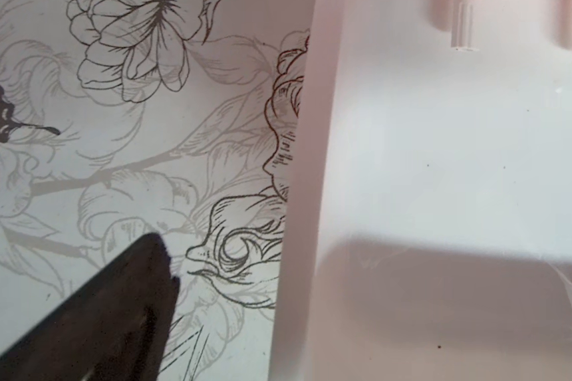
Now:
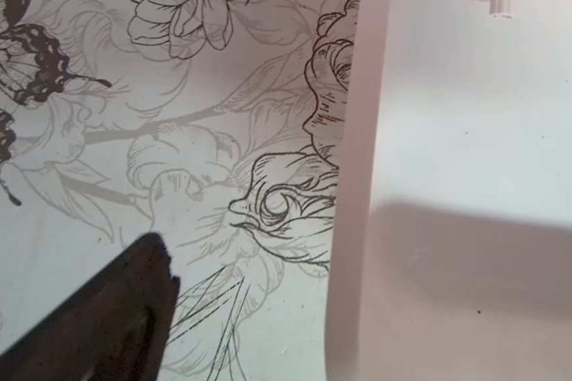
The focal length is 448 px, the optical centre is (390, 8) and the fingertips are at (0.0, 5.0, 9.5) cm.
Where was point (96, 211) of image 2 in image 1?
[44, 265]
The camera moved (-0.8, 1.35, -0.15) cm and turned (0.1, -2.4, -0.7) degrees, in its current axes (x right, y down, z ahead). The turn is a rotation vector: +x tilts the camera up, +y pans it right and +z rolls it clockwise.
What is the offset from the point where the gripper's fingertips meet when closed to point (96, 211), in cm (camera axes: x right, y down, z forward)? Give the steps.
In image 1: (44, 265)
Lens distortion: small
Without the rotation = (44, 265) rotated by (-0.1, 2.4, 0.7) degrees = (70, 254)
Disparity in y = 254 - 211 = 43 px
Pixels from centre = 254 - 8 = 246 px
Depth = (focal length * move down - pixels from centre * move ahead) / disparity = (448 * 1.35 - 246 * (-0.15)) / 43 = (604.8 - (-36.9)) / 43 = 641.7 / 43 = 14.9 cm
Right of the camera: about -9.8 cm
Down from the camera: about 6.3 cm
Offset = (right, down, depth) - fingertips = (-9.8, 6.3, 14.9) - (0.0, 5.0, 9.5) = (-9.8, 1.3, 5.4) cm
Between the fingers? no
